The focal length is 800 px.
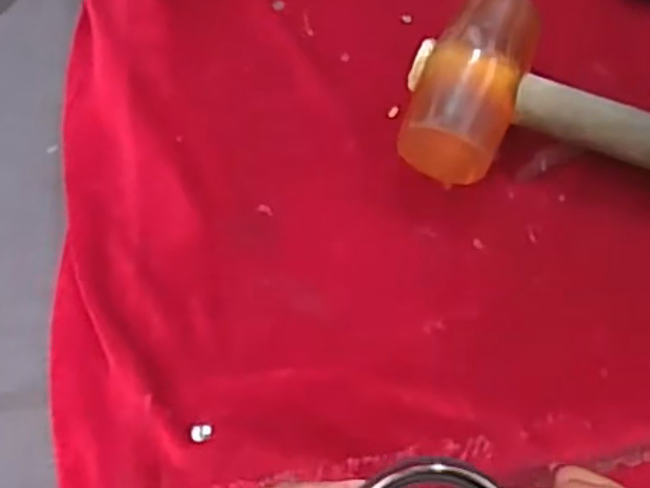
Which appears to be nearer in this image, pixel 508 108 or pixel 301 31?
pixel 508 108

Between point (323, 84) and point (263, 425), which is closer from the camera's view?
point (263, 425)

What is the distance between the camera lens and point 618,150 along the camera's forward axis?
0.41 m

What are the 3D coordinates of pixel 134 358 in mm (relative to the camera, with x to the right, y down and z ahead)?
(-92, 56, 399)

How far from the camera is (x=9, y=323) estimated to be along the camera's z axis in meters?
0.43

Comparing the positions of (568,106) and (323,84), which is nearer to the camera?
(568,106)

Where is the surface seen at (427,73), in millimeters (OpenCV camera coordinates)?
(55, -92, 424)

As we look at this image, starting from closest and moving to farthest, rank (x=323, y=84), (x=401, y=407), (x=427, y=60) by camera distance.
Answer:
(x=401, y=407) → (x=427, y=60) → (x=323, y=84)

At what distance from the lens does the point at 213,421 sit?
38.8cm

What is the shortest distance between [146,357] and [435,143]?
18.0 centimetres

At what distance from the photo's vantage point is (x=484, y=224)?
426mm

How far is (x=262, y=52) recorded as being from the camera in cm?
48.9

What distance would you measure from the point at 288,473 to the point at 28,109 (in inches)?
11.20

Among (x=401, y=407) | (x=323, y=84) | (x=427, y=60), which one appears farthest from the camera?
(x=323, y=84)

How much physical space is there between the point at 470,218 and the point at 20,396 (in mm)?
249

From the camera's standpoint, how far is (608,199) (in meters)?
0.42

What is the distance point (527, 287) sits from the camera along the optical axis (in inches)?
16.12

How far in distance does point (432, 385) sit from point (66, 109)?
27.3 centimetres

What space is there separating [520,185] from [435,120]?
0.07 meters

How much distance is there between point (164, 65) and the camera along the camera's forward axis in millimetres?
485

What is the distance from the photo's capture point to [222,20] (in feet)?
1.65

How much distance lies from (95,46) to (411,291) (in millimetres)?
254

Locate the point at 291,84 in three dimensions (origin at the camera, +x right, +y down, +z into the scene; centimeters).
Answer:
(-2.0, -9.6, 47.7)
